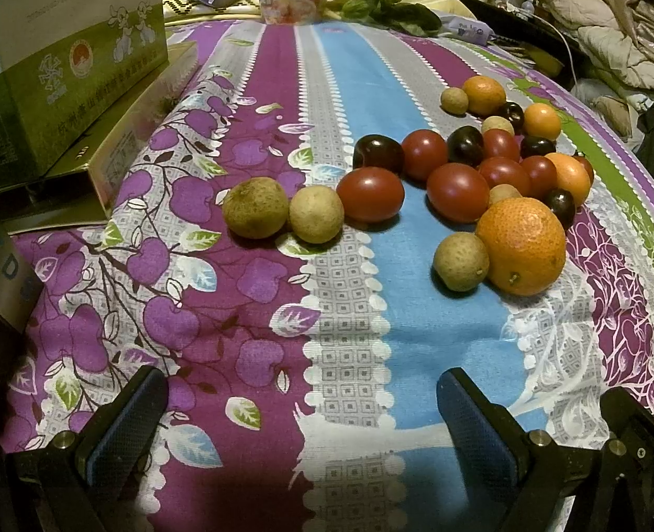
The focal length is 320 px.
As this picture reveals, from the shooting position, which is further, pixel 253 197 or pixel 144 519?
pixel 253 197

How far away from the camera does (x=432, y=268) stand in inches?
5.12

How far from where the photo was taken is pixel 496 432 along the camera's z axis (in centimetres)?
6.6

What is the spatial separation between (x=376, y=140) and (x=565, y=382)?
0.138 metres

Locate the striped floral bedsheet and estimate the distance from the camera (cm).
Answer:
(346, 296), 11.7 cm

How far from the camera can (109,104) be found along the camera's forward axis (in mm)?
133

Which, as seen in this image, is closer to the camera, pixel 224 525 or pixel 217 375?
pixel 224 525

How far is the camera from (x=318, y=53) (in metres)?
0.295

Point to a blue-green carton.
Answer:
(39, 34)

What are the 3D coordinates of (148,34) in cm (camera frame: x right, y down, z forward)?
(-11.9, -16.3, 15.4)

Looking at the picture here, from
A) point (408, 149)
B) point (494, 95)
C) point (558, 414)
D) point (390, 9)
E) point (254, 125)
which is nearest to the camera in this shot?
point (558, 414)

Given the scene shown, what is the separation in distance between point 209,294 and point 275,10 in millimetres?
512

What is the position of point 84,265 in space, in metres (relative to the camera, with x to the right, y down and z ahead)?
(-0.100, -0.001, 0.106)

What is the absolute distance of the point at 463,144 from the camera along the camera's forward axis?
16.8 centimetres

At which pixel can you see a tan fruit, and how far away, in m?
(461, 261), 0.111 m

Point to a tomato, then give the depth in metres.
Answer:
[370,194], 0.130 metres

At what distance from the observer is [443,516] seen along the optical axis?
0.224 ft

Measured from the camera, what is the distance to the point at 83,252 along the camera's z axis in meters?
0.108

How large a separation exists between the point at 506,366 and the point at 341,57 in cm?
31.9

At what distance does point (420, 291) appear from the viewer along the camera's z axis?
0.122m

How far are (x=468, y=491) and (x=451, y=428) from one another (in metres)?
0.023

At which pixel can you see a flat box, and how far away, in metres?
(106, 165), 0.114 metres
